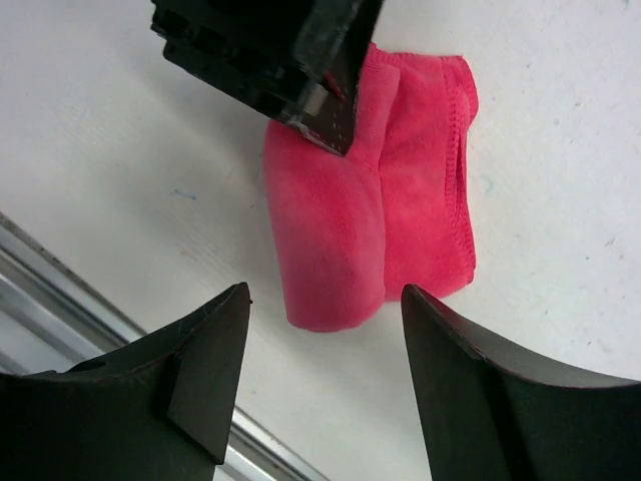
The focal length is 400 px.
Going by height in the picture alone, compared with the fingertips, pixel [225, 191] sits higher.
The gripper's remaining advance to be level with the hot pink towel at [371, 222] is 6 cm.
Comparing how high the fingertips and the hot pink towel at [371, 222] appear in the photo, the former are lower.
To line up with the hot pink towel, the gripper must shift right.
